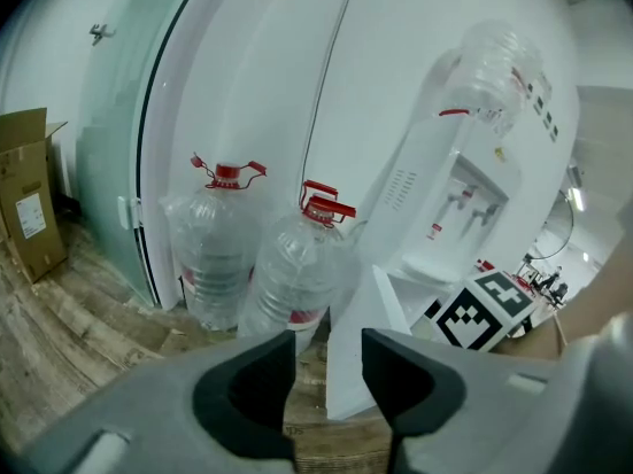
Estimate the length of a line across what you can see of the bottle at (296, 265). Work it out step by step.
Physical size ~ 22.3 cm
Edges: (258, 253), (340, 279)
Apparent size = sqrt((340 - 258)**2 + (279 - 253)**2) = 86 px
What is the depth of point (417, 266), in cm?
44.3
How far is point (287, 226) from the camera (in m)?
0.41
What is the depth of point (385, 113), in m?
0.49
